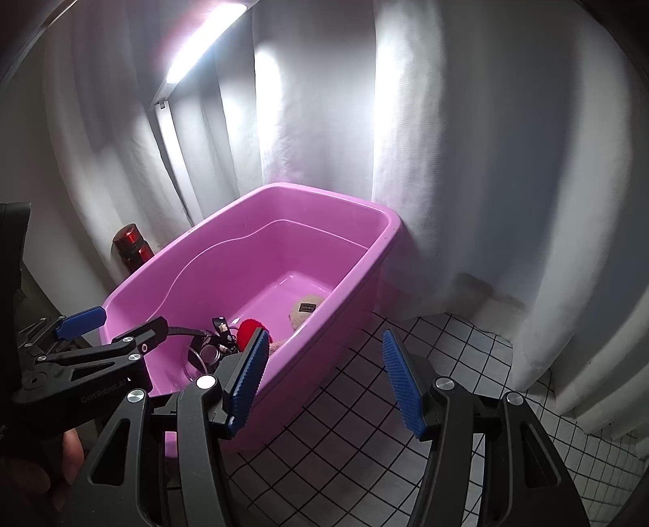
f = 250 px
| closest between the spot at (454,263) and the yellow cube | Not in the image. |
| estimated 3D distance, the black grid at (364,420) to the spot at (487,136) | 376 millimetres. |
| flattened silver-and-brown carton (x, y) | Not in this picture. |
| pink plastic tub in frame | Yes. |
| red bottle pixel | (132,247) |
